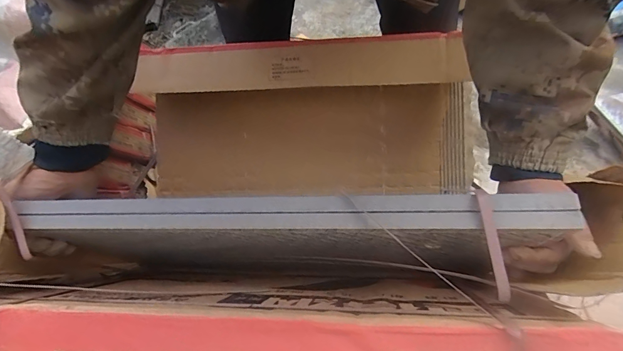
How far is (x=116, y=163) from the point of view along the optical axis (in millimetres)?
1041

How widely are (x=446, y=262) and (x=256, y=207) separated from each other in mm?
232

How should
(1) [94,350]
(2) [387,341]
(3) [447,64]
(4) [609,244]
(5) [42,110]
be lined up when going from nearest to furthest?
(2) [387,341] → (1) [94,350] → (4) [609,244] → (5) [42,110] → (3) [447,64]

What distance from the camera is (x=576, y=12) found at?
332 mm

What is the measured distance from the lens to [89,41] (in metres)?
0.360

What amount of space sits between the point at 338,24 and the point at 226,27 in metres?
0.906

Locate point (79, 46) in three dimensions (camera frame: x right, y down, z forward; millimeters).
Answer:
(-238, -132, 360)

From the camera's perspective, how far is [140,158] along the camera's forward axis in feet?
3.661

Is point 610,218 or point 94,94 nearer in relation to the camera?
point 610,218

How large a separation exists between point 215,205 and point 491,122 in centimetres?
32.5

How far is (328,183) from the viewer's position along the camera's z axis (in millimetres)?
630

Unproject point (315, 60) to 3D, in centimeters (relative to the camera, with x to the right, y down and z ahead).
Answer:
(0.6, -17.9, 54.8)

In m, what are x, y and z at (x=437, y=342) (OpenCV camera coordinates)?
(0.096, 0.128, 0.269)

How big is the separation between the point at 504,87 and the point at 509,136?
0.178ft

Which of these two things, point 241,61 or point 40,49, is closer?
point 40,49

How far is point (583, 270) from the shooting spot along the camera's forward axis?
35.2 centimetres

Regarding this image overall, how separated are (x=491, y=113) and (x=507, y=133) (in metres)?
0.029

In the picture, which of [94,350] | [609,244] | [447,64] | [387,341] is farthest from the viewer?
[447,64]

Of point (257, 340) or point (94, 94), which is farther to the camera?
point (94, 94)

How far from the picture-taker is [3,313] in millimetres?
336

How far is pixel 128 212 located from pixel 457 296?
0.374 metres

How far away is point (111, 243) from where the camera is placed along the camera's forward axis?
1.586 ft

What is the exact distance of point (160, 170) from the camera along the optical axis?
0.685 m
